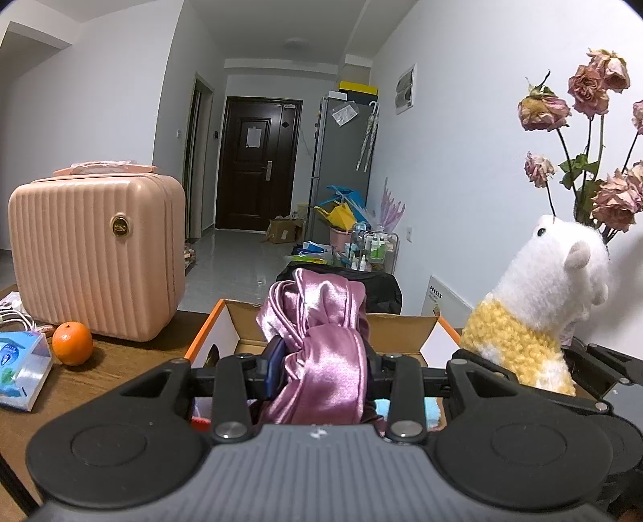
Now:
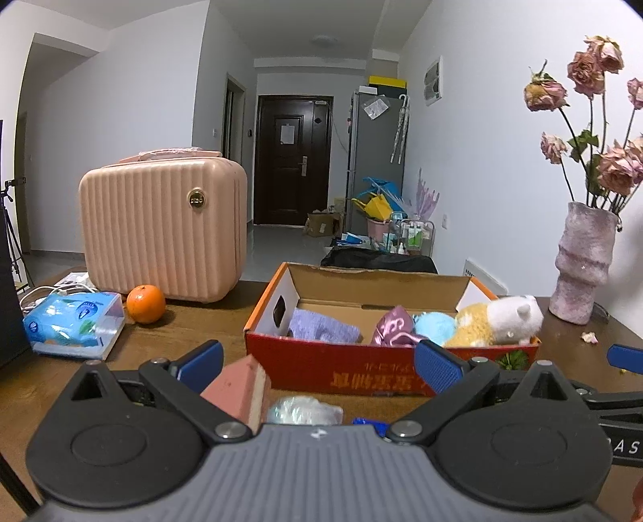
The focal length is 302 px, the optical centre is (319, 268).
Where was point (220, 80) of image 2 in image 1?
[188, 80]
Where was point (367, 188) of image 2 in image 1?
[331, 196]
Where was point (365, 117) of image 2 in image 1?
[333, 123]
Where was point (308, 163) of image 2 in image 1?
[272, 168]
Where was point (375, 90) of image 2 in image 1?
[344, 96]
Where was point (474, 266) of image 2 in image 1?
[439, 283]
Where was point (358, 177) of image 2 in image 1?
[322, 184]
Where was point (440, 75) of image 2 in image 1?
[413, 83]
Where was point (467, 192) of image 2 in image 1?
[434, 206]
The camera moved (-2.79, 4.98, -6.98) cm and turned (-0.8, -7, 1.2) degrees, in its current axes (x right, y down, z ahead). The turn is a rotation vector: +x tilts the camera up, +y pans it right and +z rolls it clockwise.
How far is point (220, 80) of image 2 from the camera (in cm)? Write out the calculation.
Match in image 1: (188, 80)
Lens distortion: too large to triangulate
Depth: about 269.9 cm
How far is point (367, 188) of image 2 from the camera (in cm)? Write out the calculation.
Match in image 1: (331, 196)
Lens distortion: small
Without the rotation = (331, 196) rotated by (0.8, 7, -1.2) degrees = (367, 190)
Shift in y = 190 - 188 = 2 px, too small to triangulate
Depth: about 282.6 cm
